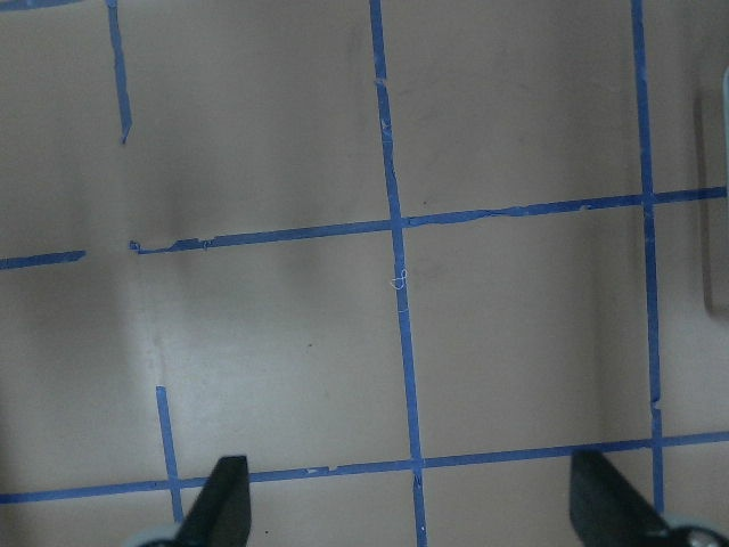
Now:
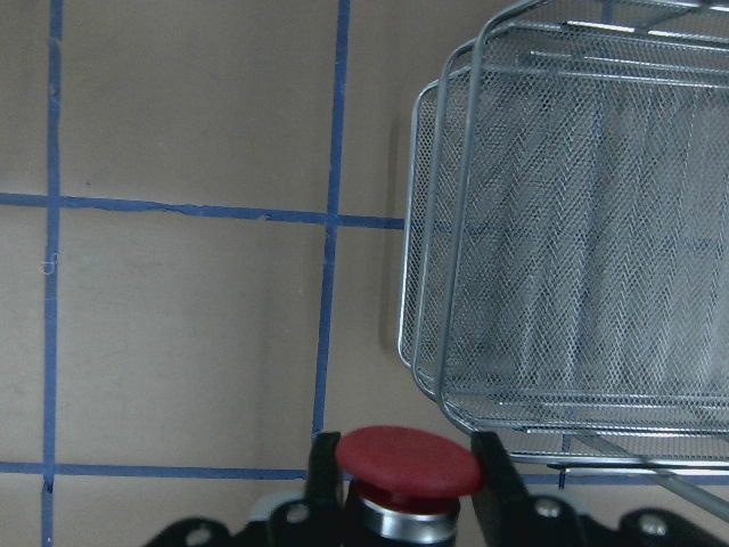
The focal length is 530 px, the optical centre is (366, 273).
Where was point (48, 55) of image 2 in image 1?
[377, 95]
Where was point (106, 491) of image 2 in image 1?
[469, 479]
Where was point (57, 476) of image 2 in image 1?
[425, 470]
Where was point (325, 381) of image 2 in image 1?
[658, 351]
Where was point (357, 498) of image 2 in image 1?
moved
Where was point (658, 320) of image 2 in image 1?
out of view
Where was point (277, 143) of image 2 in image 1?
[589, 136]
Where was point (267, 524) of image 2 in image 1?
on the gripper
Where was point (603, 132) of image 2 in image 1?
out of view
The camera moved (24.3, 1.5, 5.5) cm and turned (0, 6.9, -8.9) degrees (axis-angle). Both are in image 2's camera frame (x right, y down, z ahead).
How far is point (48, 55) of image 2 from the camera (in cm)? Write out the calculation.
In image 1: (377, 95)
Lens distortion: small
Without the rotation = (377, 95) rotated by (0, -6.9, 8.9) degrees = (341, 94)
Shift in x = 341 - 48 = 293 px
Pixels from centre = 341 - 366 = -25 px
Depth = (focal length * move right - pixels from centre * move ahead) / shift = (530 * 24.3 - (-25) * 5.5) / 293 = (12879 - (-137.5)) / 293 = 13016.5 / 293 = 44.4 cm
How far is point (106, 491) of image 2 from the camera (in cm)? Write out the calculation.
In image 1: (469, 479)
Lens distortion: small
Without the rotation = (469, 479) rotated by (0, -6.9, 8.9) degrees = (372, 485)
Shift in x = 372 - 106 = 266 px
Pixels from centre = 372 - 366 = 6 px
Depth = (focal length * move right - pixels from centre * move ahead) / shift = (530 * 24.3 - 6 * 5.5) / 266 = (12879 - 33) / 266 = 12846 / 266 = 48.3 cm
